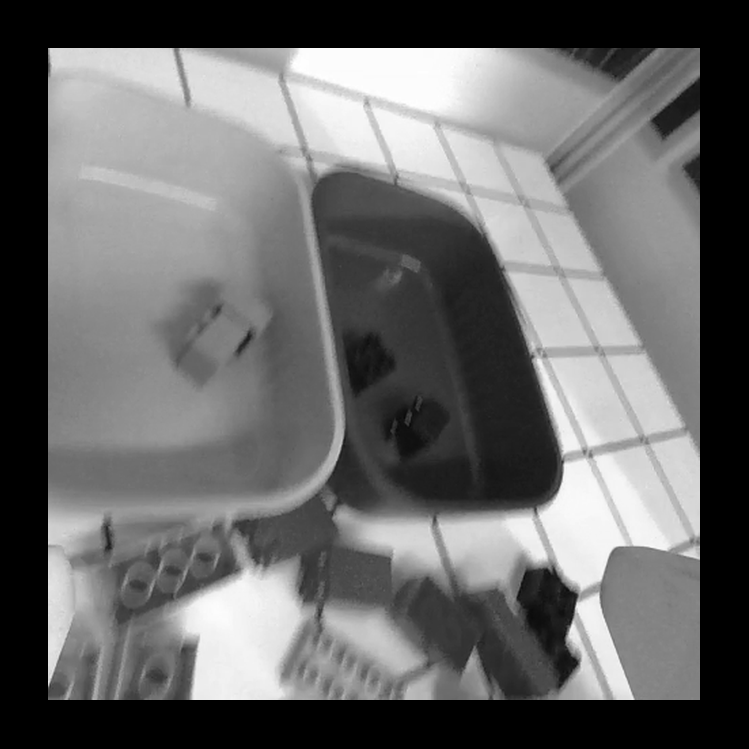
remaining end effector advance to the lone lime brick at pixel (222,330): 211 mm
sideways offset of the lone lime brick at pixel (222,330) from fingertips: 61 mm left
